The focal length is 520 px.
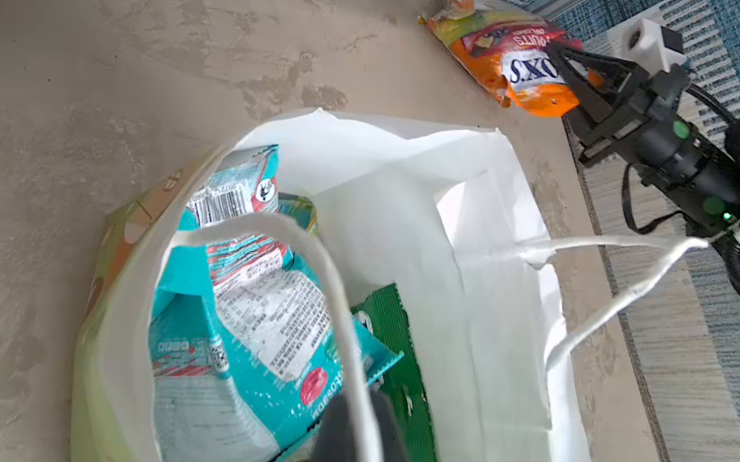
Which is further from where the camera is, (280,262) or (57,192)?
(57,192)

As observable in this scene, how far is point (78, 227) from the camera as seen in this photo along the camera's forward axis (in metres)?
0.369

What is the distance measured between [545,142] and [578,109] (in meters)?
0.367

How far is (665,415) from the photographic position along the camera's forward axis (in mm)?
844

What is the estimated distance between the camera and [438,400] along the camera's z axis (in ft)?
1.039

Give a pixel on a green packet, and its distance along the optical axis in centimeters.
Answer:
(399, 346), 33.5 centimeters

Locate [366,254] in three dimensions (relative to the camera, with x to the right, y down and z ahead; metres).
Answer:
(-0.003, 0.011, 0.349)

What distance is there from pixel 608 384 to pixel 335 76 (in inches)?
21.97

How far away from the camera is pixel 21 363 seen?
0.338m

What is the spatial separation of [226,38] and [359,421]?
454 millimetres

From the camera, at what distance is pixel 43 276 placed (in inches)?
13.85

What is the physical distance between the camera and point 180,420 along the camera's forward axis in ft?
0.817

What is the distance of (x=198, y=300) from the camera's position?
244 millimetres

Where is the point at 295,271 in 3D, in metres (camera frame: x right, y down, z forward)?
(-0.041, 0.018, 0.289)

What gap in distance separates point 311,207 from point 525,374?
0.568 ft

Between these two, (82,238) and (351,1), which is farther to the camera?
(351,1)

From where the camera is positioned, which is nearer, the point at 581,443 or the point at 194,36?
the point at 581,443

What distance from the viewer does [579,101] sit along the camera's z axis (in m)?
0.453
